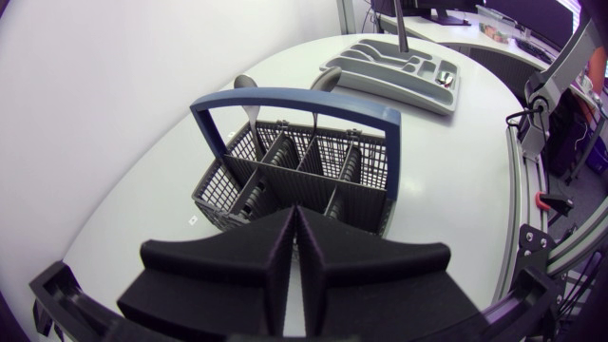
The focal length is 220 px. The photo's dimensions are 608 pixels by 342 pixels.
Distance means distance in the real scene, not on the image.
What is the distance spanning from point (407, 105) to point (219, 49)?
2.114 feet

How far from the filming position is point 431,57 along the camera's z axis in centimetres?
52.1

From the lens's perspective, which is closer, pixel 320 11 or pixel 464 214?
pixel 464 214

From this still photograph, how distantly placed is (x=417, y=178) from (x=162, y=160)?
604mm

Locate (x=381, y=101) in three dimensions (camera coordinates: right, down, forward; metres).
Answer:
(0.207, -0.129, 0.478)

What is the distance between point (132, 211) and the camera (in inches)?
16.07

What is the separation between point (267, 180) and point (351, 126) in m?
0.244

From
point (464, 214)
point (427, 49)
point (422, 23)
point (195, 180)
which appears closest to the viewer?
point (464, 214)

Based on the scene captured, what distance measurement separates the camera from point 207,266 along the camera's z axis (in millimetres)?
36

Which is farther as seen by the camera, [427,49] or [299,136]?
[427,49]

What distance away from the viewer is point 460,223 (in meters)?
0.244

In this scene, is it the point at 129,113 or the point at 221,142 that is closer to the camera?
the point at 221,142

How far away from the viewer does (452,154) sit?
0.329 meters

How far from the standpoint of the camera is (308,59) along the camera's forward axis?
2.426ft

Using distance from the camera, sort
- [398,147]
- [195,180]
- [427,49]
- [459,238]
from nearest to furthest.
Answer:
1. [398,147]
2. [459,238]
3. [195,180]
4. [427,49]

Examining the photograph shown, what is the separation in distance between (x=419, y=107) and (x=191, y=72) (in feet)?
2.267

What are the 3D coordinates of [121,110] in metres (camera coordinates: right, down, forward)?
(-0.515, -0.131, 0.475)

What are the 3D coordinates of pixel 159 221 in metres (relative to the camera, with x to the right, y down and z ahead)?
(-0.286, 0.140, 0.373)

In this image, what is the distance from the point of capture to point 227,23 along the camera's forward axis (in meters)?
0.661

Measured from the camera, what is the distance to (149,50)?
48.4 centimetres

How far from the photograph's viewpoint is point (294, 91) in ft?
0.511

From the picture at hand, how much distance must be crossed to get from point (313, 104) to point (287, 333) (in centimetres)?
27.0

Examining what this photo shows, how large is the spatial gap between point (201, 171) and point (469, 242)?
0.524m
